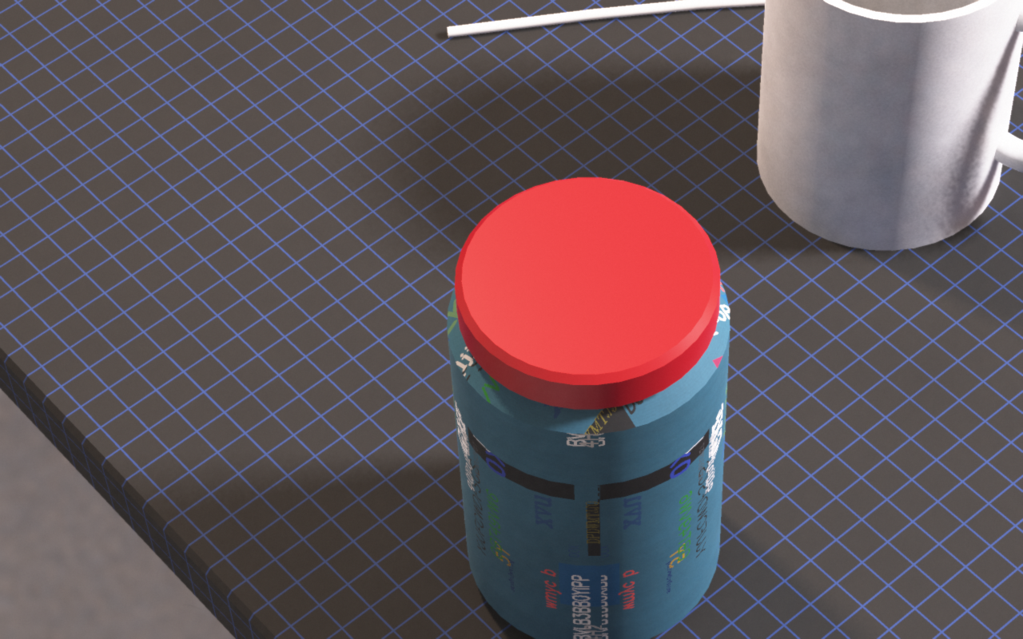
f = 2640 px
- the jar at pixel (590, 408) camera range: 70.6 centimetres.
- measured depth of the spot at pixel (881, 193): 87.5 centimetres.
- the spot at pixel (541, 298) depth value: 71.4 centimetres.
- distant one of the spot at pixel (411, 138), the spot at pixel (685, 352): The spot at pixel (411, 138).
